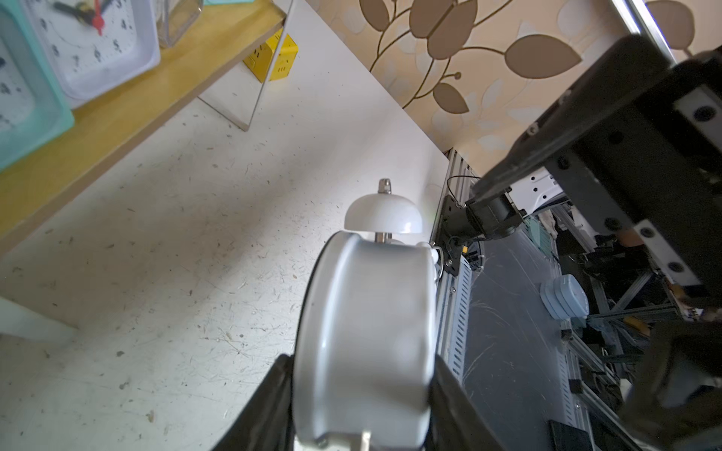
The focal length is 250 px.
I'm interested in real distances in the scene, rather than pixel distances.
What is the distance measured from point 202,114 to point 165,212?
142mm

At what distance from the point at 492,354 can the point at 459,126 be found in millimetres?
554

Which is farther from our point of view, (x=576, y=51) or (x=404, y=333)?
(x=576, y=51)

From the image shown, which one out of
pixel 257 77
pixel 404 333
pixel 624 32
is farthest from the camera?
pixel 624 32

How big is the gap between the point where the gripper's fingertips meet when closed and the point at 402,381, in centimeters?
2.6

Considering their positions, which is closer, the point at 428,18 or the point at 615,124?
the point at 615,124

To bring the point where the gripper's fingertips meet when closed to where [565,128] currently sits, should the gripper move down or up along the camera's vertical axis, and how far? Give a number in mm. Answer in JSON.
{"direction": "up", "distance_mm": 98}

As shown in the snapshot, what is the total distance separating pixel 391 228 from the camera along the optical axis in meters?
0.099

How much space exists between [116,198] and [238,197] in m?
0.112

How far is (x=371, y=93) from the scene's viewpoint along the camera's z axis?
608 millimetres

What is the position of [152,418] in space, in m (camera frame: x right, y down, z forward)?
(-0.170, 0.149, 0.206)

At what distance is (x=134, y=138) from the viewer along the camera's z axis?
13.3cm

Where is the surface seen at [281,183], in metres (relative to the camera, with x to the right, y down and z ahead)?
(-0.113, -0.055, 0.364)

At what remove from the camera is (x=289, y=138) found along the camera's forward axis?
40.5 centimetres

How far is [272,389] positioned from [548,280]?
2.891 feet

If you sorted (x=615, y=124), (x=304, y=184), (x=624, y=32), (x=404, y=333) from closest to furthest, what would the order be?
1. (x=404, y=333)
2. (x=615, y=124)
3. (x=304, y=184)
4. (x=624, y=32)

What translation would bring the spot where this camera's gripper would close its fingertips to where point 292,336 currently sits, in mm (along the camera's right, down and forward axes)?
(-79, 71, 198)

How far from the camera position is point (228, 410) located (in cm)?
23.5

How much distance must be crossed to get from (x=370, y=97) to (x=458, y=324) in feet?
1.625

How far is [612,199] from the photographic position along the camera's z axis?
0.430 ft

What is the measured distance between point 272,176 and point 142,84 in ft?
0.714

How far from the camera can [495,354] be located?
0.489m

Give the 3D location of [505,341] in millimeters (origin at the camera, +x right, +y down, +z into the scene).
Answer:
(307, 229, 529)

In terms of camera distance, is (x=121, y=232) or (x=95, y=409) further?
(x=121, y=232)

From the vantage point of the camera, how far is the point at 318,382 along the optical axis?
0.073 meters

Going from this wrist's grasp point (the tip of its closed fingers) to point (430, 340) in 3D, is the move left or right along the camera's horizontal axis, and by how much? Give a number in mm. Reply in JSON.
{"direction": "right", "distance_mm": 22}

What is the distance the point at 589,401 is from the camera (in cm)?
60.1
